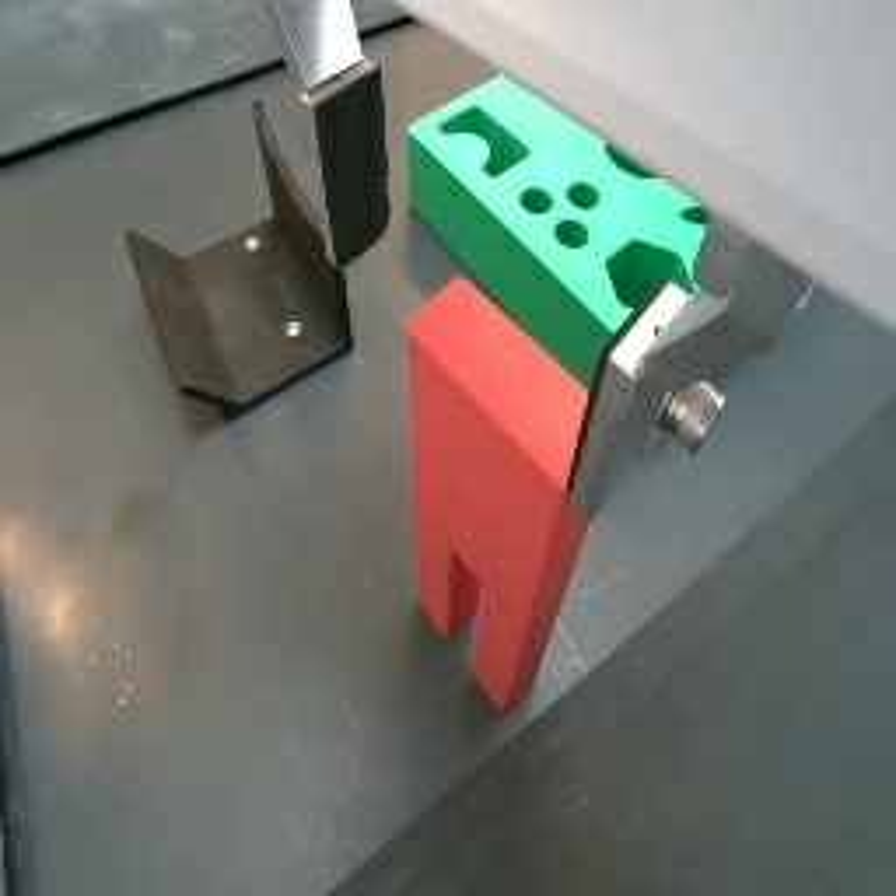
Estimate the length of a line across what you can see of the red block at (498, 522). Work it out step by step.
Actual size ≈ 15.1 cm
Edge pixels: (498, 309), (498, 705)
Size in pixels = 705 − 309 = 396 px
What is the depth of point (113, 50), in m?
0.47
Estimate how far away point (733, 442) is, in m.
0.33
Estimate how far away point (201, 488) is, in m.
0.31
